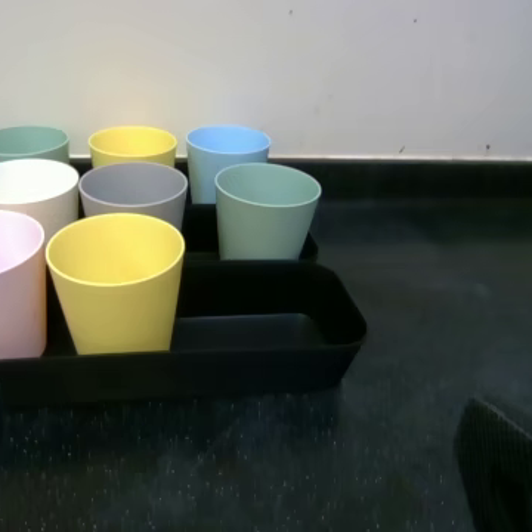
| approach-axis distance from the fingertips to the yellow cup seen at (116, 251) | 19.4 cm |
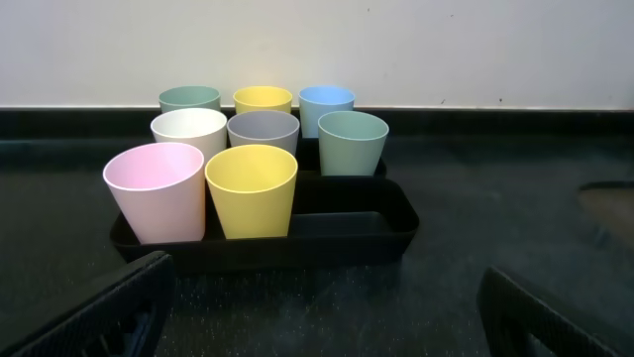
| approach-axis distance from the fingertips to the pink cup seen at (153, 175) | 17.6 cm |
